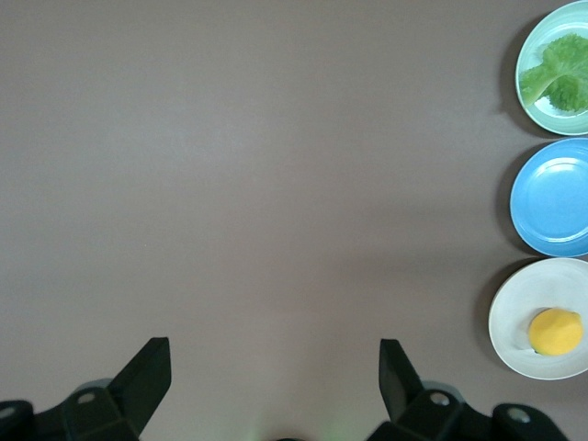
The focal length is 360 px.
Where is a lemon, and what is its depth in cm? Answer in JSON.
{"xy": [556, 331], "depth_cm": 59.0}
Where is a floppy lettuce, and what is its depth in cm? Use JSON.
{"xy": [560, 78], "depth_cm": 55.6}
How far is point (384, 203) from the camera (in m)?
0.61
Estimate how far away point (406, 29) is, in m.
0.57
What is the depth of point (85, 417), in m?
0.10
